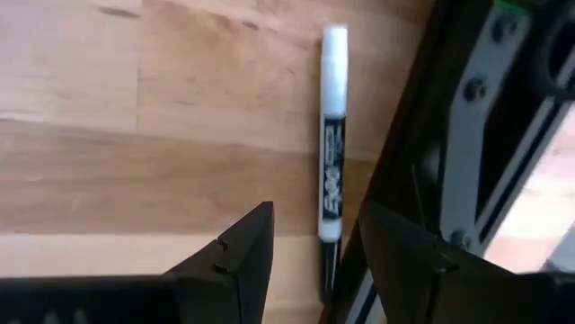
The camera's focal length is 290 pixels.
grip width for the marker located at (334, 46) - 1.0cm
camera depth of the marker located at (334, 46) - 10.6cm
